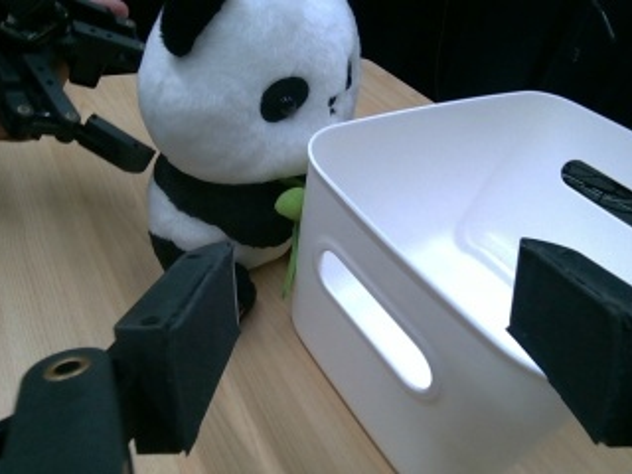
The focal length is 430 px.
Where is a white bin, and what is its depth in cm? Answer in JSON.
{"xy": [435, 184], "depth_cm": 35.2}
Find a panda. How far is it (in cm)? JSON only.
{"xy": [249, 72], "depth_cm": 22.0}
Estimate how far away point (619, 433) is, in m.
0.070
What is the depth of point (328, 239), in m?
0.223
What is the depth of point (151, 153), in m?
0.272
